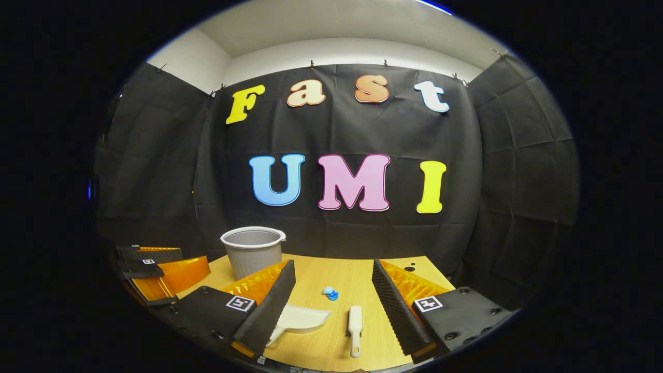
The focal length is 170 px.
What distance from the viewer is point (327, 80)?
31.36 inches

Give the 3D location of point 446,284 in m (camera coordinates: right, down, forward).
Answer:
(0.468, 0.436, 0.448)

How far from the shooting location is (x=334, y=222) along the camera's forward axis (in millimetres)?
811

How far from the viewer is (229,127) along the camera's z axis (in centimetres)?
85.1

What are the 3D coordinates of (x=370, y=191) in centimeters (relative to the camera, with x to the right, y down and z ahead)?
(18.1, 0.5, 77.6)

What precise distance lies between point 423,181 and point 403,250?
431 mm

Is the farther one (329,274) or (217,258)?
(217,258)

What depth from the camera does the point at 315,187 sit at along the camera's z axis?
817 millimetres

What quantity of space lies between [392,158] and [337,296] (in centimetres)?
72.4

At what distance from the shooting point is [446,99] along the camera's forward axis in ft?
2.365

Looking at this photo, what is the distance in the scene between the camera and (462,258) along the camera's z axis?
29.01 inches

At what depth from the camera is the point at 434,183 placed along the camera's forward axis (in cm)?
75.0

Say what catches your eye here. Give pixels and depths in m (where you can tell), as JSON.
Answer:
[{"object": "dustpan", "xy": [300, 318]}, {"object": "small broom", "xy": [355, 324]}, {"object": "trash", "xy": [330, 293], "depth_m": 0.469}]

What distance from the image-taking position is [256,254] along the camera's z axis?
0.409 metres

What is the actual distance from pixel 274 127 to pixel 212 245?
0.966 m

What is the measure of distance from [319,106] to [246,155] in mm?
518
